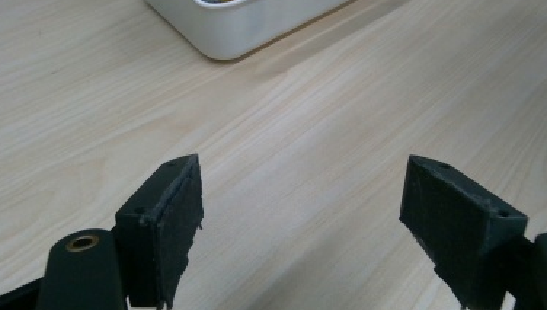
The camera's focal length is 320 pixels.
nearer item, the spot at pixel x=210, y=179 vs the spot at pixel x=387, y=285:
the spot at pixel x=387, y=285
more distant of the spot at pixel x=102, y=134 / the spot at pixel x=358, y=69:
the spot at pixel x=358, y=69
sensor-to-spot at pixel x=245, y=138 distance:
20 centimetres
